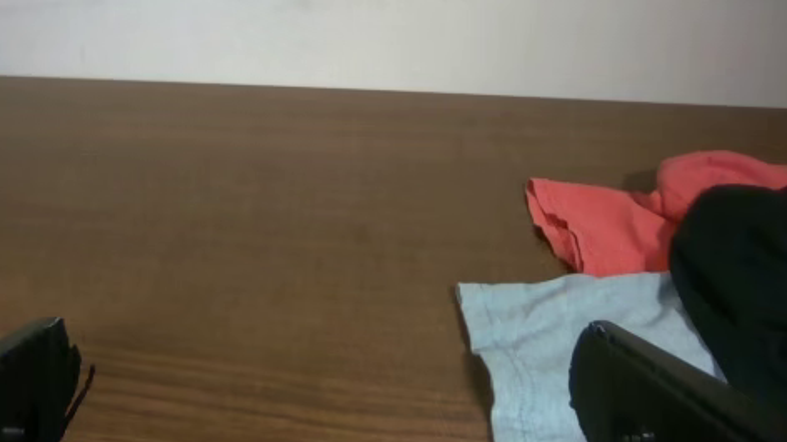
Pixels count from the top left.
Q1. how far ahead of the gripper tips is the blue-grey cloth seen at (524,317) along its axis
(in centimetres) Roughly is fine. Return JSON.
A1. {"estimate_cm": 18}

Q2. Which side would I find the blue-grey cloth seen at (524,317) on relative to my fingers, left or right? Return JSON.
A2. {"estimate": "right"}

